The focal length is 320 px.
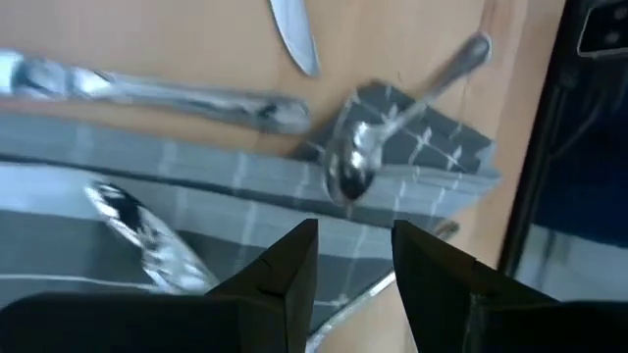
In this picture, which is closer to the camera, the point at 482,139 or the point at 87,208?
the point at 87,208

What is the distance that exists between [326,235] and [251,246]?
4.1cm

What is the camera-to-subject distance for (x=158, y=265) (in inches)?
5.71

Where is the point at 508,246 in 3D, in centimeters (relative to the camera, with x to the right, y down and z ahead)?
(16.8, 5.8, 27.6)

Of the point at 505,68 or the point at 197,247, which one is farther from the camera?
the point at 505,68

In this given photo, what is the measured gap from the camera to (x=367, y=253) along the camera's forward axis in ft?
0.64

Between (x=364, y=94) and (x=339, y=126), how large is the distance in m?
0.03

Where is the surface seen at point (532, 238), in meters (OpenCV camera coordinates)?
(0.194, 0.053, 0.283)

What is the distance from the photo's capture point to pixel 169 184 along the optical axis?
15.0 cm

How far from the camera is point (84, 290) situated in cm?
14.1

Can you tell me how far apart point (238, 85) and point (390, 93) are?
0.291 feet

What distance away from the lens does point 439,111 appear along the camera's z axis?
22.3cm

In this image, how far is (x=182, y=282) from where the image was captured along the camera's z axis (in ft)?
0.49

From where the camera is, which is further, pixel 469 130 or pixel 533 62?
pixel 533 62

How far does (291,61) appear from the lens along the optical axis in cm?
17.6

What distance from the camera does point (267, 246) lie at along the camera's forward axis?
0.549 ft

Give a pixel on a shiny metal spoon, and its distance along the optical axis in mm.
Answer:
(358, 161), 183 mm

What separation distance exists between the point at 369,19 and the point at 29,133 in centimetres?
18.2
